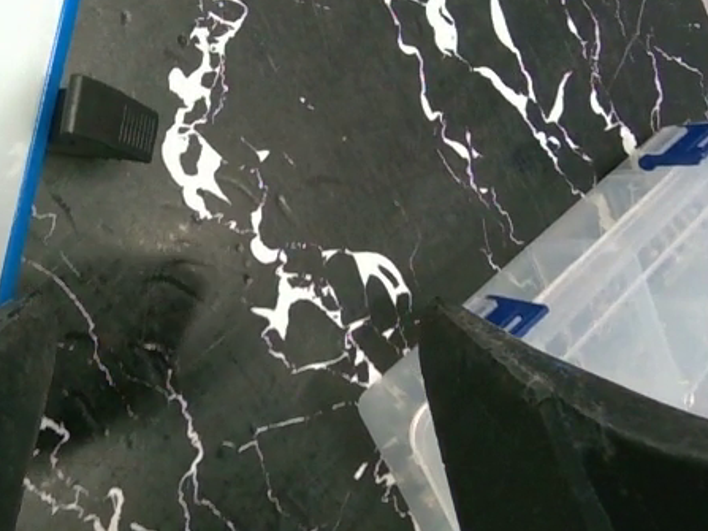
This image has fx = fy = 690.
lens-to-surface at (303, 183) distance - 8 inches.
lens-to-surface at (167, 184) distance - 7 inches.
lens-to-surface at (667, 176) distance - 10 inches.
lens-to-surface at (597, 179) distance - 12 inches.
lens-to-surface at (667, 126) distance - 13 inches.
